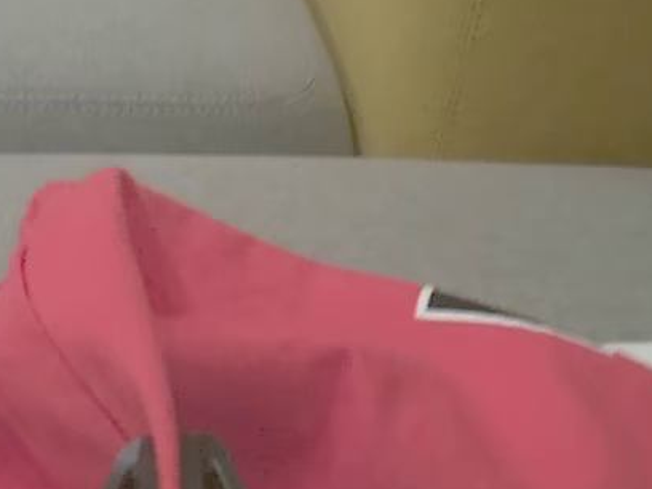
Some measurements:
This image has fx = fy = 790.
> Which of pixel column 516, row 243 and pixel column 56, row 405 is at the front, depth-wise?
Pixel column 56, row 405.
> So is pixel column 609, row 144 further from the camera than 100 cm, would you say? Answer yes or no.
No.
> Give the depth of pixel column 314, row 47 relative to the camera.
63.5 cm.
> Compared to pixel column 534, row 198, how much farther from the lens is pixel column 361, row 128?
24.9 cm.
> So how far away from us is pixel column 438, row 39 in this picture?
51.0 cm.
